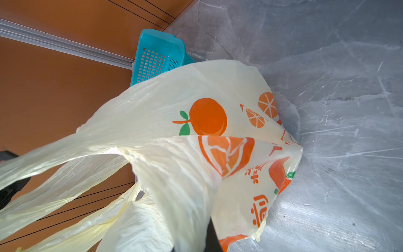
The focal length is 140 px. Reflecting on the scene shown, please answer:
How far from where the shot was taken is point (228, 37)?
35.4cm

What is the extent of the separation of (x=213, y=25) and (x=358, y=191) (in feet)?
1.407

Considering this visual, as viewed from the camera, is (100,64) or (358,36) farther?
(100,64)

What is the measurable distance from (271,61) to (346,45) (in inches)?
4.15

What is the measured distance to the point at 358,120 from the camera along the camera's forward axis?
20.1 cm

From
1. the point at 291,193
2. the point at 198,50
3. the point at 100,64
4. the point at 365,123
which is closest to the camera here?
the point at 365,123

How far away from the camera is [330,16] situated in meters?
0.223

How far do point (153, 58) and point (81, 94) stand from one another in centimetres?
41.9

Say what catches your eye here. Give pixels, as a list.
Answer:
- bag (174, 121)

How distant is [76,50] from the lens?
640mm

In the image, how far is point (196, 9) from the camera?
17.04 inches

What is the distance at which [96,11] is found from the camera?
0.479 metres

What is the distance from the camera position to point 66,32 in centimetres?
56.2

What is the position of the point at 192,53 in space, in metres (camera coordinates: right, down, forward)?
(-0.015, -0.205, 0.444)

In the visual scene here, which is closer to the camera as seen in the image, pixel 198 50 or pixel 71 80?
pixel 198 50

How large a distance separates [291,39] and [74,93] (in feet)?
2.688

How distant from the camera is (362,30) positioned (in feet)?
0.653

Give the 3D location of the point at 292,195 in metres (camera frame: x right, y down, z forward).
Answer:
(0.172, 0.123, 0.255)
